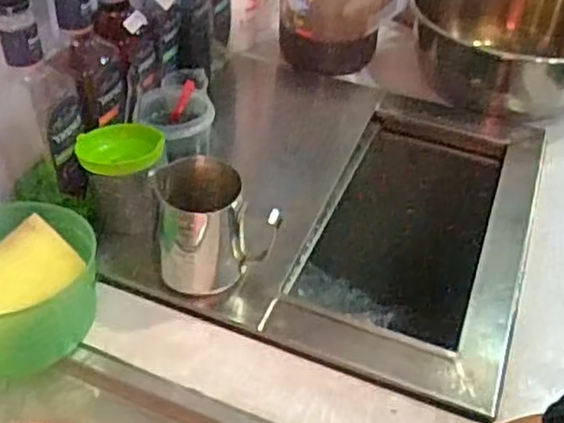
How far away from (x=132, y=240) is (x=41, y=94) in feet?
0.56

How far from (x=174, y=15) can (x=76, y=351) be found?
391mm

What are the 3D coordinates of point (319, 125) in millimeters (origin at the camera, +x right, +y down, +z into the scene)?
(48, -114, 922)

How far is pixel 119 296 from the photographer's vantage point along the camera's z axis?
0.68 m

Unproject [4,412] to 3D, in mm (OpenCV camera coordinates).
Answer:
(-228, 164, 581)

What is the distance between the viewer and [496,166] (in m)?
0.92

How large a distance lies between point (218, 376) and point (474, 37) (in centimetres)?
64.6

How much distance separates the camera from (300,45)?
0.95m

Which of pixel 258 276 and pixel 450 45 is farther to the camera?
pixel 450 45

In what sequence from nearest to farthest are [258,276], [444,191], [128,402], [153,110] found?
[128,402]
[258,276]
[153,110]
[444,191]

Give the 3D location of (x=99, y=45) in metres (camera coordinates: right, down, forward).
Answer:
(-0.184, -0.167, 0.690)

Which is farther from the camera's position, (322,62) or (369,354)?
(322,62)

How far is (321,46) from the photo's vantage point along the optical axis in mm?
939

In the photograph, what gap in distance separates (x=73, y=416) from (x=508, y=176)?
1.791 feet

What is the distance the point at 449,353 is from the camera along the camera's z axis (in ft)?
2.08

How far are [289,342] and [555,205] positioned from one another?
36.5 centimetres

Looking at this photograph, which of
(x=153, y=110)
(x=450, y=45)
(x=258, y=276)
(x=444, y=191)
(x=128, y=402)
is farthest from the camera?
(x=444, y=191)

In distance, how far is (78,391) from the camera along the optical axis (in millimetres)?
600

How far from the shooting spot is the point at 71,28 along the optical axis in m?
0.66

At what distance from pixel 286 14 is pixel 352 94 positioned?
0.462 ft

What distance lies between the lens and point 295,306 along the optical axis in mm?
664

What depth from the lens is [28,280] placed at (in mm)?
629

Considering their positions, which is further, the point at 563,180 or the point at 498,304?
the point at 563,180
